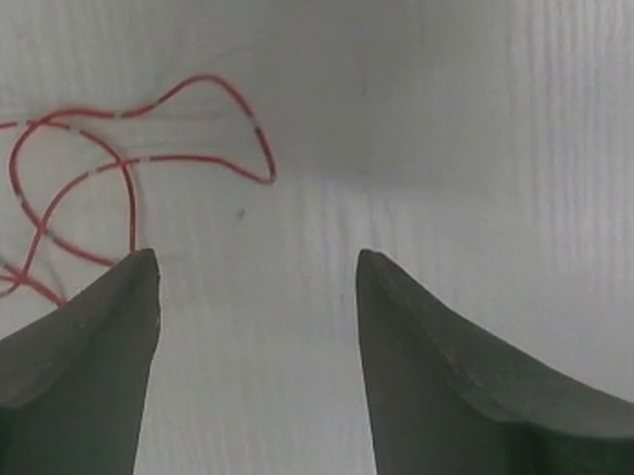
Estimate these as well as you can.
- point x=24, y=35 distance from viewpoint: 18 centimetres.
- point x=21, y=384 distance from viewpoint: 8 centimetres.
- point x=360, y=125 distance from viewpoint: 18 centimetres.
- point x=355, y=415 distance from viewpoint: 21 centimetres.
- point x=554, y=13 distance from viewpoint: 16 centimetres.
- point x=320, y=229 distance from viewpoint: 19 centimetres.
